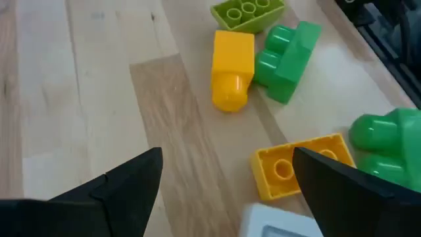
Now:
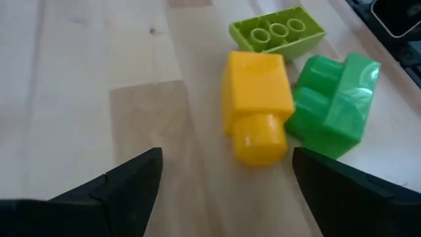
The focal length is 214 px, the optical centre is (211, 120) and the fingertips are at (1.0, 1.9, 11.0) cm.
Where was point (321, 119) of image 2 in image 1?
[274, 70]
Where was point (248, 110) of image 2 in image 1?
[221, 72]
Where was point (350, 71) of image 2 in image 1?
[298, 35]
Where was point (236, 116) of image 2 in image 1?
[214, 77]
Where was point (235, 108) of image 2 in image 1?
[213, 71]
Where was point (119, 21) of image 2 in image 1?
[127, 12]
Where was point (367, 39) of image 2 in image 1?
[327, 5]
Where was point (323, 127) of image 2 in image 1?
[275, 76]
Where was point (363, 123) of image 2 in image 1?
[302, 69]
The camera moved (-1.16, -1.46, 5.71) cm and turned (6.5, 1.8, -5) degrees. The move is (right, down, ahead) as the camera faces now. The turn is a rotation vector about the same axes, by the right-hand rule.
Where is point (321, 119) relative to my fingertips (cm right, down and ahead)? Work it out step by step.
Match in image 1: (274, 70)
Lens distortion: small
Corrected for the turn = (274, 70) rotated by (-6.5, -1.8, 5) degrees = (269, 101)
Disparity in x = 269 - 321 = -52 px
Pixels from centre = 269 - 211 = 58 px
Depth = (focal length * move right - pixels from centre * move ahead) / disparity = (214 * (-1.16) - 58 * 5.71) / (-52) = (-248.24 - 331.18) / (-52) = -579.42 / (-52) = 11.1 cm
Right of the camera = (x - centre x) * depth / focal length = (321 - 211) * 11.1 / 214 = 5.7 cm
Down from the camera = (y - centre y) * depth / focal length = (119 - 120) * 11.1 / 214 = -0.1 cm
Offset = (right, down, depth) - fingertips = (5.7, -0.1, 11.1) - (1.0, 1.9, 11.0) = (4.7, -2.0, 0.1) cm
Between the fingers? maybe
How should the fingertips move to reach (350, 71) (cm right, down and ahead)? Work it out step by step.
Match in image 1: (298, 35)
Lens distortion: small
Corrected for the turn = (298, 35) rotated by (-6.5, -1.8, 5) degrees = (293, 70)
Disparity in x = 293 - 350 = -57 px
Pixels from centre = 293 - 211 = 82 px
Depth = (focal length * move right - pixels from centre * move ahead) / disparity = (214 * (-1.16) - 82 * 5.71) / (-57) = (-248.24 - 468.22) / (-57) = -716.46 / (-57) = 12.6 cm
Right of the camera = (x - centre x) * depth / focal length = (350 - 211) * 12.6 / 214 = 8.2 cm
Down from the camera = (y - centre y) * depth / focal length = (71 - 120) * 12.6 / 214 = -2.9 cm
Offset = (right, down, depth) - fingertips = (8.2, -2.9, 12.6) - (1.0, 1.9, 11.0) = (7.2, -4.8, 1.6) cm
Between the fingers? no
